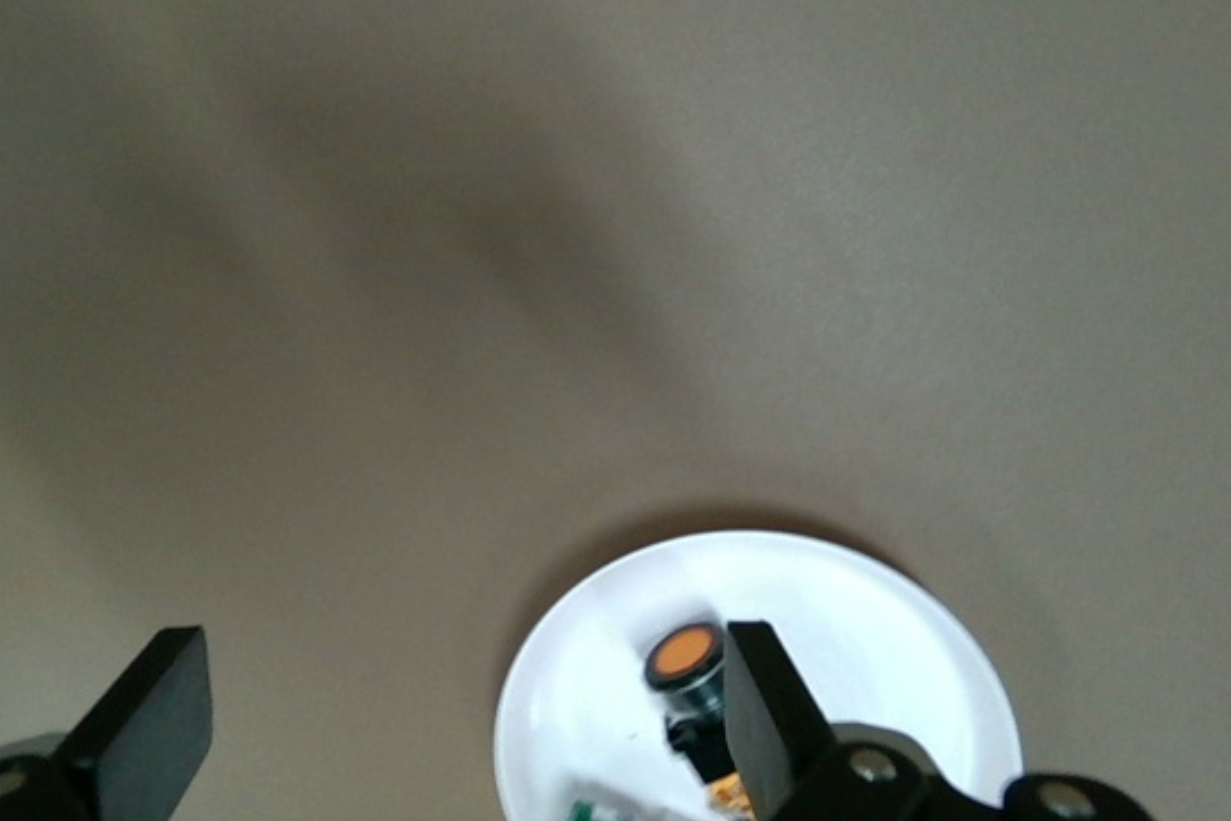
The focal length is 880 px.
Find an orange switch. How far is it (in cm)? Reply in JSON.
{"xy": [685, 661], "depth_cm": 30.4}
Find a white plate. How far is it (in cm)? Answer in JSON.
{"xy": [883, 622], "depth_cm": 30.8}
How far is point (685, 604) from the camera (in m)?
0.32
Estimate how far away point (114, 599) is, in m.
0.36
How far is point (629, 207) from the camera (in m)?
0.30
